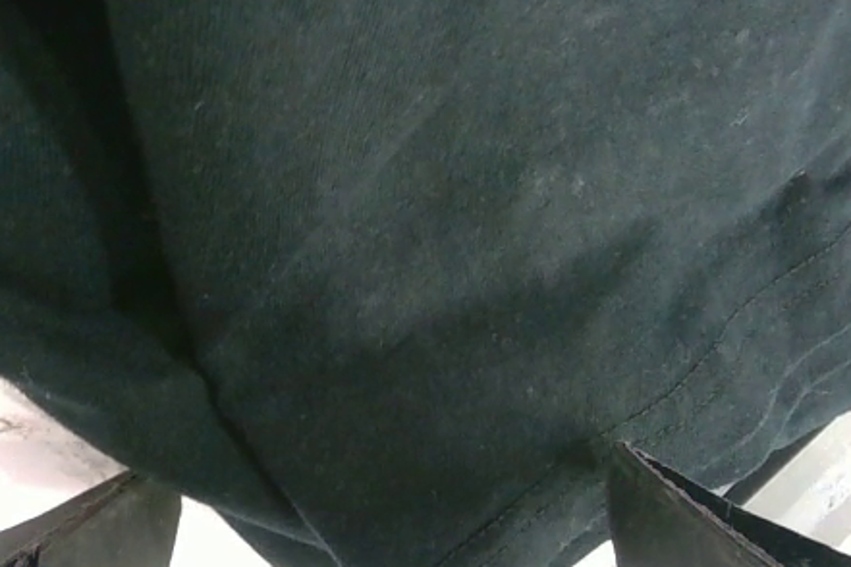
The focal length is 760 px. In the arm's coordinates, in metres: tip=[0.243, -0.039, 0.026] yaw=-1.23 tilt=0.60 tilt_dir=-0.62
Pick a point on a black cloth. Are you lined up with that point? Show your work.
Black cloth: pixel (357, 216)
Going straight down, the gripper lands at: (384, 469)
Offset right in the picture: about -0.013 m
Offset up in the picture: about 0.059 m
Picture right, in the arm's axes = (cos(yaw), sin(yaw)) = (cos(-1.23), sin(-1.23)) = (0.334, -0.942)
Picture up, in the arm's axes = (-sin(yaw), cos(yaw)) = (0.942, 0.334)
Move = offset right * picture right + offset up * picture up = -0.013 * (0.334, -0.942) + 0.059 * (0.942, 0.334) = (0.051, 0.032) m
Goal = tip + move = (0.243, -0.039) + (0.051, 0.032) = (0.294, -0.007) m
Length of the move = sqrt(0.051^2 + 0.032^2) = 0.060 m
Lined up (within 0.02 m)? 0.060 >= 0.02, so no
